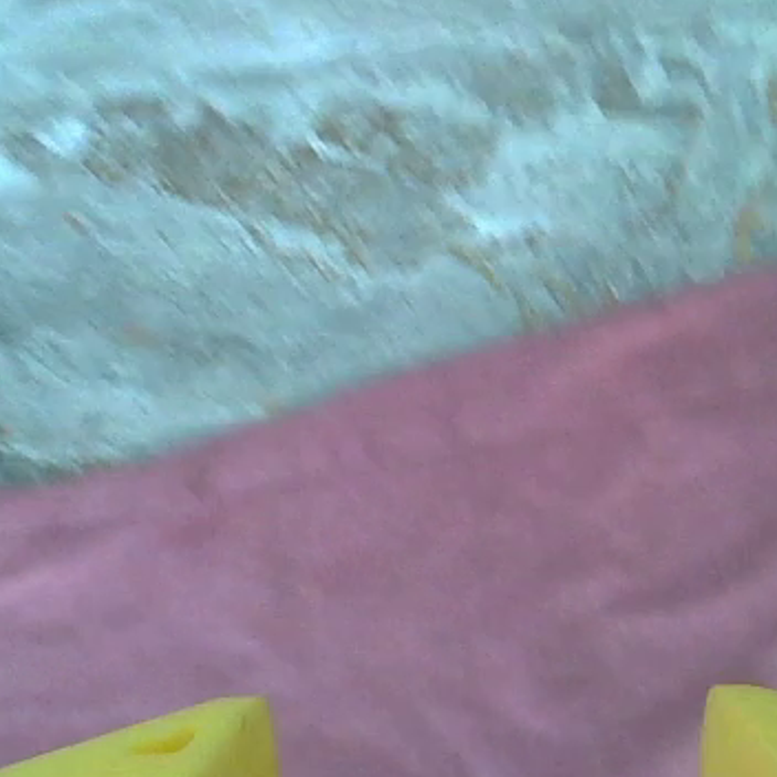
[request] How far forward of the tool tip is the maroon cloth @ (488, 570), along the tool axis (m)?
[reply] 0.098 m
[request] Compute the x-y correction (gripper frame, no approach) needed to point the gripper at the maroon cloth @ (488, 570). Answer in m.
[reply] 0.001 m right; 0.050 m down
